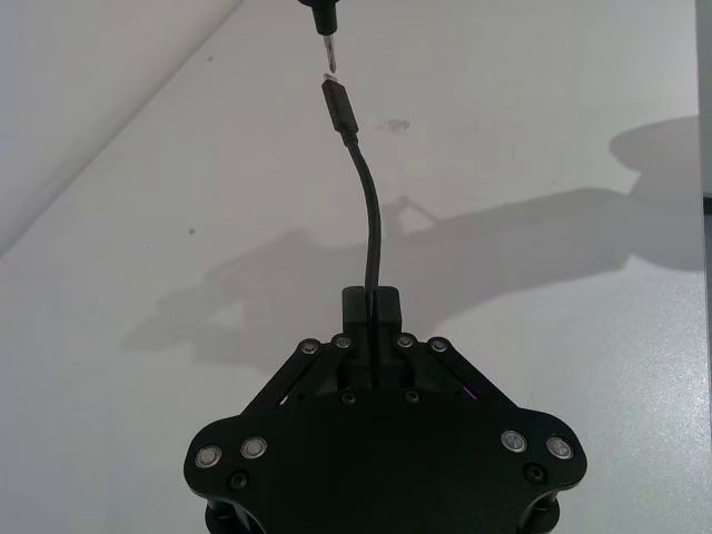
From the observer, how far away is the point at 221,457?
0.102 metres

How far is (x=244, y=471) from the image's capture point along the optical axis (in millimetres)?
100

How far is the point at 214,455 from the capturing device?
0.336ft

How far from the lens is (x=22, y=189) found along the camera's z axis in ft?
1.470

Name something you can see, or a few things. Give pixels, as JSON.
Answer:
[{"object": "cord", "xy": [373, 217]}]
